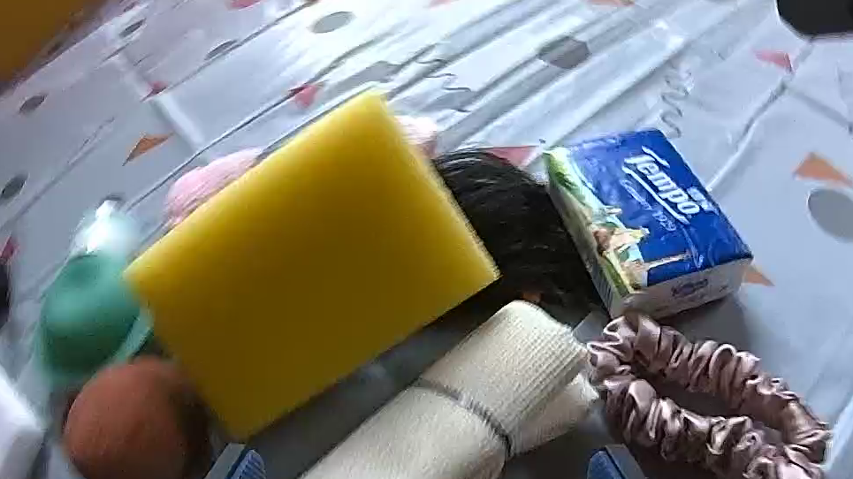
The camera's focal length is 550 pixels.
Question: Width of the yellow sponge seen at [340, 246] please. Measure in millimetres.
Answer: 68 millimetres

